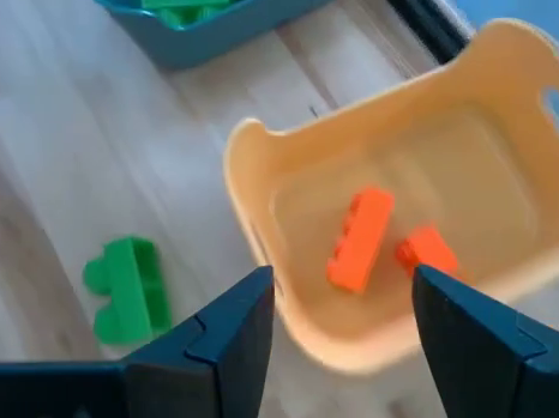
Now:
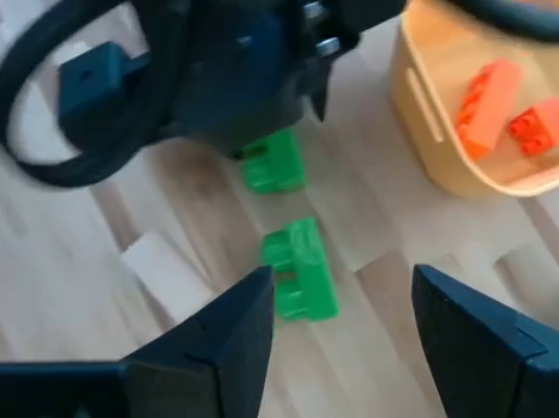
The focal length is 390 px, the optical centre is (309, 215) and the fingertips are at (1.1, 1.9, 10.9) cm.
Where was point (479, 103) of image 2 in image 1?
[347, 237]
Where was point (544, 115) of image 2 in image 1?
[418, 246]
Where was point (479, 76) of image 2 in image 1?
[353, 202]
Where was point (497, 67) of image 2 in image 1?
[366, 197]
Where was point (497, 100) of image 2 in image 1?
[366, 232]
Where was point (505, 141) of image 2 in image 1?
[390, 268]
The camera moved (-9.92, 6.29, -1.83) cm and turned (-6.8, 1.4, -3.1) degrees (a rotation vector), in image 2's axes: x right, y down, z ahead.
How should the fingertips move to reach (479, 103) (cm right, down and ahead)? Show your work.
Match in image 1: (347, 237)
Lens distortion: small
Without the rotation = (347, 237) rotated by (6.8, -1.4, 3.1) degrees = (337, 192)
Shift in x = 337 − 479 = -142 px
Pixels from centre = 337 − 309 = 28 px
Depth = (focal length × move right − pixels from centre × move ahead) / shift = (390 × (-9.92) − 28 × (-1.83)) / (-142) = (-3868.8 − (-51.24)) / (-142) = -3817.56 / (-142) = 26.9 cm
Right of the camera = (x − centre x) × depth / focal length = (479 − 309) × 26.9 / 390 = 11.7 cm
Down from the camera = (y − centre y) × depth / focal length = (103 − 215) × 26.9 / 390 = -7.7 cm
From the fingertips = (right, down, depth) − fingertips = (11.7, -7.7, 26.9) − (1.1, 1.9, 10.9) = (10.6, -9.6, 16.0) cm
Would closing now pinch that exact spot? no
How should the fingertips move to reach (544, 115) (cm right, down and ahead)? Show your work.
Match in image 1: (418, 246)
Lens distortion: small
Without the rotation = (418, 246) rotated by (6.8, -1.4, 3.1) degrees = (407, 205)
Shift in x = 407 − 544 = -137 px
Pixels from centre = 407 − 309 = 98 px
Depth = (focal length × move right − pixels from centre × move ahead) / shift = (390 × (-9.92) − 98 × (-1.83)) / (-137) = (-3868.8 − (-179.34)) / (-137) = -3689.46 / (-137) = 26.9 cm
Right of the camera = (x − centre x) × depth / focal length = (544 − 309) × 26.9 / 390 = 16.2 cm
Down from the camera = (y − centre y) × depth / focal length = (115 − 215) × 26.9 / 390 = -6.9 cm
From the fingertips = (right, down, depth) − fingertips = (16.2, -6.9, 26.9) − (1.1, 1.9, 10.9) = (15.1, -8.8, 16.0) cm
Would closing now pinch that exact spot? no
